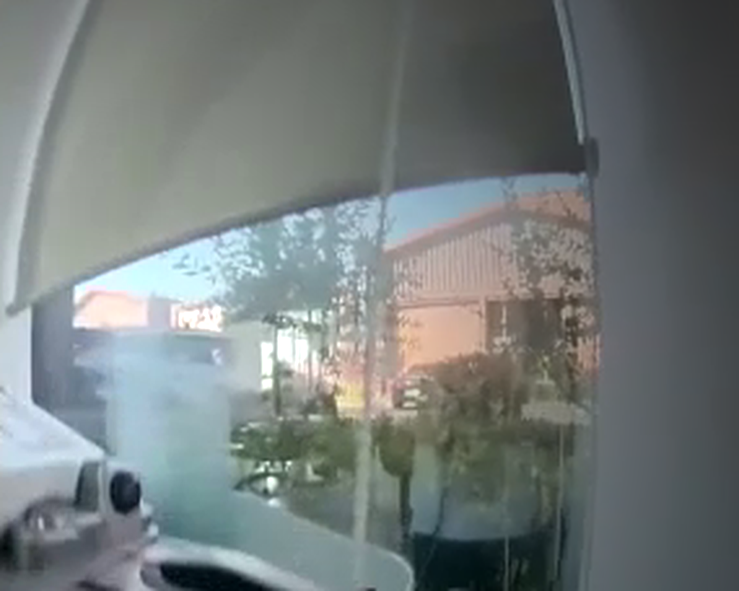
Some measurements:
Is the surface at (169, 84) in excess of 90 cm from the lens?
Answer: no
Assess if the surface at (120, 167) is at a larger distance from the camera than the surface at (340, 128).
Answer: yes
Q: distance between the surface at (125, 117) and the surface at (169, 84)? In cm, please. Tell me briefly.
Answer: approx 7.3 cm
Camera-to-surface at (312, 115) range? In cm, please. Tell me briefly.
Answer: About 32.2 cm.
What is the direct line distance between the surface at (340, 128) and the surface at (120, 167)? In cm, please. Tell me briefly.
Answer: Looks like 27.3 cm.
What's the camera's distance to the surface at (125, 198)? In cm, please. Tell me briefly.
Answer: 40.3 cm.
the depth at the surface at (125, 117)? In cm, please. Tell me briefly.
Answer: 43.0 cm from the camera.
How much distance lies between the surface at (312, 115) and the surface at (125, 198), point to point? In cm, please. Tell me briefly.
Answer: About 22.9 cm, straight-line.
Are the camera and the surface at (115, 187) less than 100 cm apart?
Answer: yes
